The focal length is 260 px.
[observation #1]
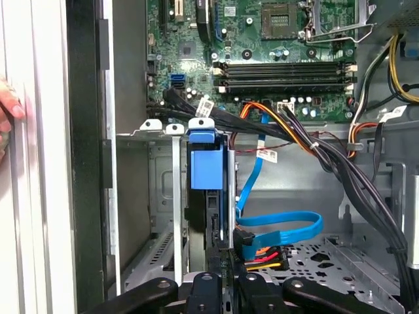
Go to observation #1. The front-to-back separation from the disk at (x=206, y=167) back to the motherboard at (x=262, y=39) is 12.9 cm.
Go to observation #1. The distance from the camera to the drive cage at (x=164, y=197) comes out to 33.5 cm.
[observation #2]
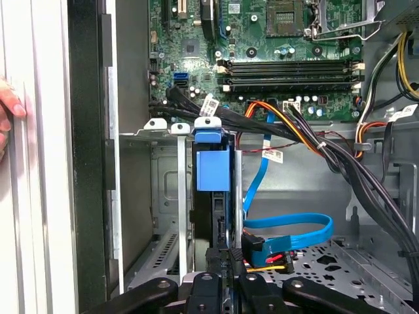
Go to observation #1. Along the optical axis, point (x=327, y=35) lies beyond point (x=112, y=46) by 13.4 cm.
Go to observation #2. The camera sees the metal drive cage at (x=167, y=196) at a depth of 32.8 cm.
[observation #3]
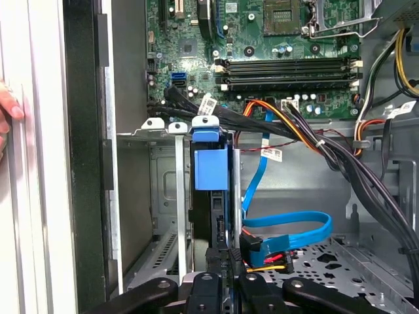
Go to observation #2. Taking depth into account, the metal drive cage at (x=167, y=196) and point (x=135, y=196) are 7.7 cm apart.
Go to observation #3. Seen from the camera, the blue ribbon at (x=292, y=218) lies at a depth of 20.3 cm.
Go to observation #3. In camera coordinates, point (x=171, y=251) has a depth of 25.9 cm.
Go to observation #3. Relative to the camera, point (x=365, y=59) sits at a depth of 30.2 cm.
